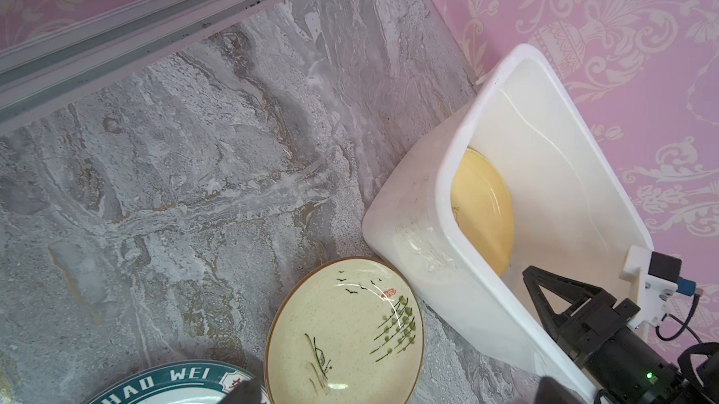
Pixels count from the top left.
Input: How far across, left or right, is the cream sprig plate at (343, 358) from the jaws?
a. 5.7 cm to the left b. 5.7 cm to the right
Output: a
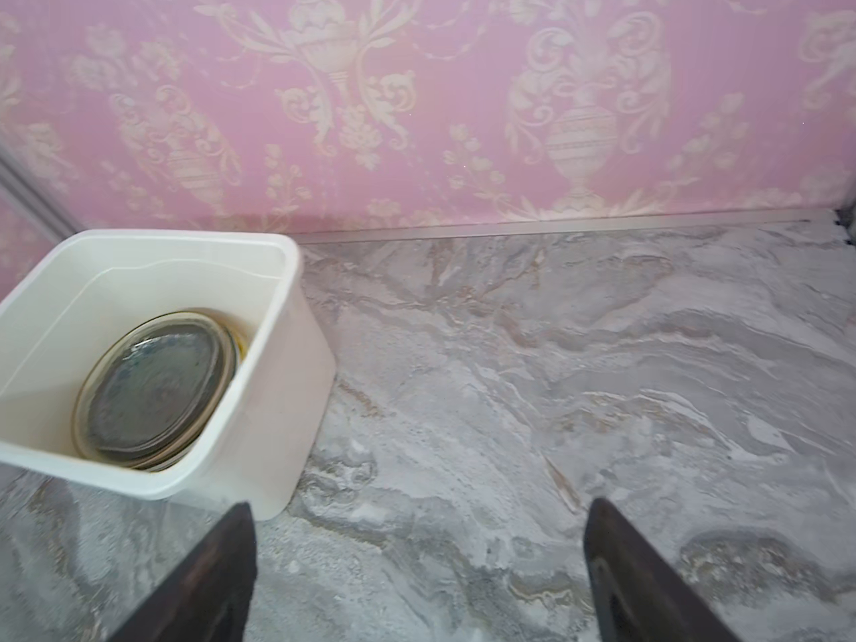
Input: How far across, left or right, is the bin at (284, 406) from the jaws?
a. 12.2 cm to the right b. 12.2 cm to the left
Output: b
